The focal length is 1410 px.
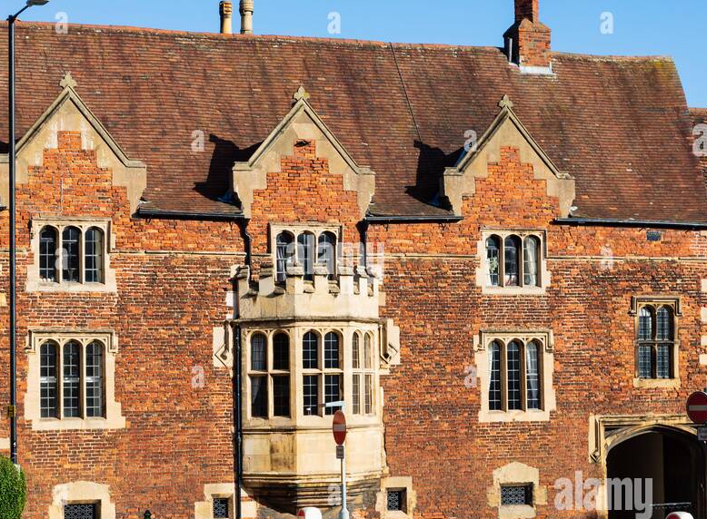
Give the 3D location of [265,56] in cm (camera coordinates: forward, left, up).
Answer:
(3568, 222, 513)

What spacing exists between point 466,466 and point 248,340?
6018 millimetres

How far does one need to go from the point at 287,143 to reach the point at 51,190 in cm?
544

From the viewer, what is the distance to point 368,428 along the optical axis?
31.4 m

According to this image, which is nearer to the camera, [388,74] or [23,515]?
[23,515]

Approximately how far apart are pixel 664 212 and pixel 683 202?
75 cm

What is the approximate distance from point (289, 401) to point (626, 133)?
12287mm

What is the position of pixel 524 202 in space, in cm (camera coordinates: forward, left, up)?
(3371, -409, 135)

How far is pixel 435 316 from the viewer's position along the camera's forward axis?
32909mm

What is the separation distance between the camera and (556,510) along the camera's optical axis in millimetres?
33523

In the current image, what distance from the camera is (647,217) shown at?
3467 centimetres

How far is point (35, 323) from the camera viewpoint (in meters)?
30.2

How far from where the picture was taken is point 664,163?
3639 cm

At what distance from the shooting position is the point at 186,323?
31.3m

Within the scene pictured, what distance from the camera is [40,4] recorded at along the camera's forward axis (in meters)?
26.8

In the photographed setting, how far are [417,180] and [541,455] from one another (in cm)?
722

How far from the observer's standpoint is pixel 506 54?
1498 inches

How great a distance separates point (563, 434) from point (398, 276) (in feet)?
18.4

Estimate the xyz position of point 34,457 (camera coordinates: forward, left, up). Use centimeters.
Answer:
(2989, 684, -425)

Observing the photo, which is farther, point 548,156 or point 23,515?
point 548,156
